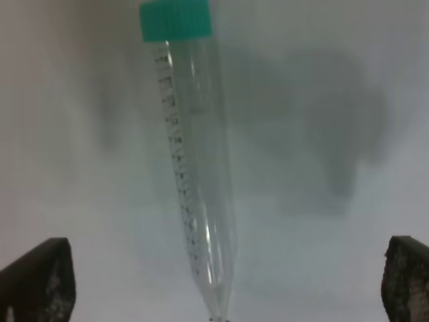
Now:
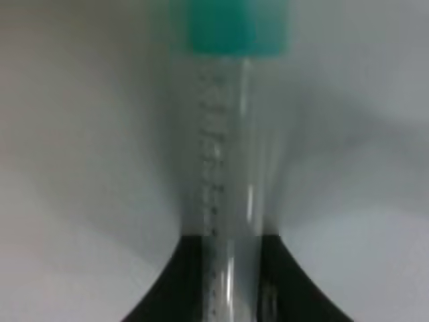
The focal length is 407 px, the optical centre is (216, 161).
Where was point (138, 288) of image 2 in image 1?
[146, 232]
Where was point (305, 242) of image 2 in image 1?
[276, 190]
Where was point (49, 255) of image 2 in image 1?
[78, 203]
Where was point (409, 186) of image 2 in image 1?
[354, 141]
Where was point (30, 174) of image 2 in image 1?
[64, 138]
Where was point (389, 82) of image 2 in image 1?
[329, 58]
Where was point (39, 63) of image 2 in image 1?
[72, 52]
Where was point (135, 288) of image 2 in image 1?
[144, 231]
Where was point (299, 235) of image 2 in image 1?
[271, 185]
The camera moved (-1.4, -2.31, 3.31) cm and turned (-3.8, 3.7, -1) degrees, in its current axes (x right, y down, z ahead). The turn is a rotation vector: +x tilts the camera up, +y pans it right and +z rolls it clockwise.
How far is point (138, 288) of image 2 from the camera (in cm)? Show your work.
In image 1: (146, 232)
Lens distortion: small
With the camera's turn undone = (146, 232) rotated by (3.8, -3.7, 1) degrees = (118, 204)
Disparity in y = 204 - 288 = -84 px
Pixels from centre = 204 - 161 = 43 px
Depth = (focal length × move down - pixels from centre × move ahead) / disparity = (407 × (-2.31) - 43 × 3.31) / (-84) = (-940.17 - 142.33) / (-84) = -1082.5 / (-84) = 12.9 cm
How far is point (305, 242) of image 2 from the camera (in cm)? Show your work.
In image 1: (276, 190)
Lens distortion: small
With the camera's turn undone = (276, 190) rotated by (3.8, -3.7, 1) degrees = (249, 164)
Disparity in y = 164 - 242 = -78 px
Pixels from centre = 164 - 161 = 3 px
Depth = (focal length × move down - pixels from centre × move ahead) / disparity = (407 × (-2.31) - 3 × 3.31) / (-78) = (-940.17 - 9.93) / (-78) = -950.1 / (-78) = 12.2 cm
